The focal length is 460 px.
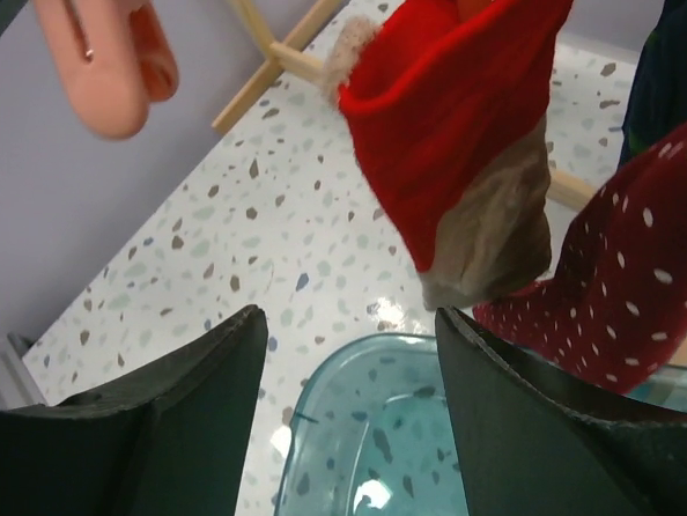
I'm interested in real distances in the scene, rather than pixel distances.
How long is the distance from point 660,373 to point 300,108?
50.4cm

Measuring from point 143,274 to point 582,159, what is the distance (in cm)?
52.5

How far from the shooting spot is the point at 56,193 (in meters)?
0.56

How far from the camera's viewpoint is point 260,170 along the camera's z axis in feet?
1.94

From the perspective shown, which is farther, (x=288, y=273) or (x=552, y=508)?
(x=288, y=273)

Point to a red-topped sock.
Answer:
(459,150)

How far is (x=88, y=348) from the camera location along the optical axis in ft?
1.83

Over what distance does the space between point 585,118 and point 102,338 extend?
60.9 centimetres

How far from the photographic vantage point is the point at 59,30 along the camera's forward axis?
0.09 m

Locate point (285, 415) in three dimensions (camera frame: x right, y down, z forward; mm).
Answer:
(-57, 154, 443)

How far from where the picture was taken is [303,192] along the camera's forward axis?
55.1cm

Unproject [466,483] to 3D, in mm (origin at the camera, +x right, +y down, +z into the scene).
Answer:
(30, 55, 109)

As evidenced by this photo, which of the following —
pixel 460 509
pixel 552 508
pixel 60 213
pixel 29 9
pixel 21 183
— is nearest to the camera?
pixel 552 508

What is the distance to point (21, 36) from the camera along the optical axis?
0.46 meters

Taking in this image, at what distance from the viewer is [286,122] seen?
61.1 cm

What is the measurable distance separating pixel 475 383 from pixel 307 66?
1.920 feet

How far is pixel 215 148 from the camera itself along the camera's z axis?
63.5 centimetres

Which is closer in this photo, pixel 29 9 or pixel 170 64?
pixel 170 64
